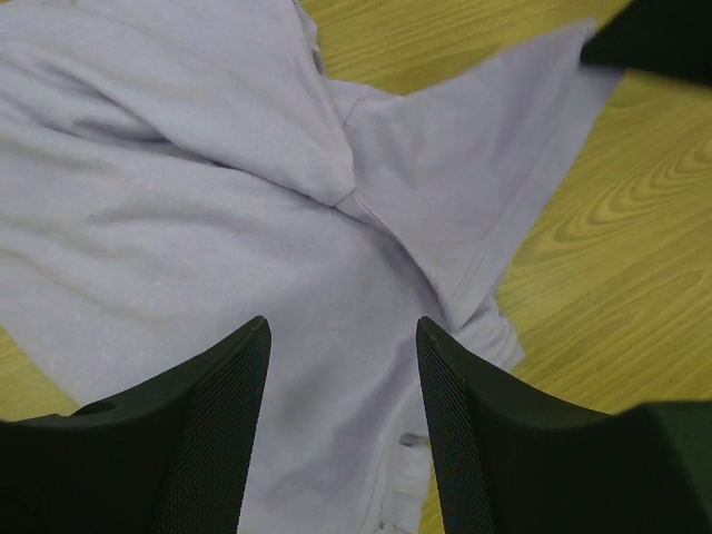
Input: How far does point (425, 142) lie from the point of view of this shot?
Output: Approx. 26.3cm.
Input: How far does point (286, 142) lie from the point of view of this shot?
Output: Approx. 20.3cm.
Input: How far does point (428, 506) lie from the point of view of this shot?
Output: Approx. 26.4cm.
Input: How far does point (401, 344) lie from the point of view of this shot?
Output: Approx. 24.3cm.
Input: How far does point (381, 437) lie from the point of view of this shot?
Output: Approx. 22.9cm.
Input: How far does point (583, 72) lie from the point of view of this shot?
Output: Approx. 23.2cm.
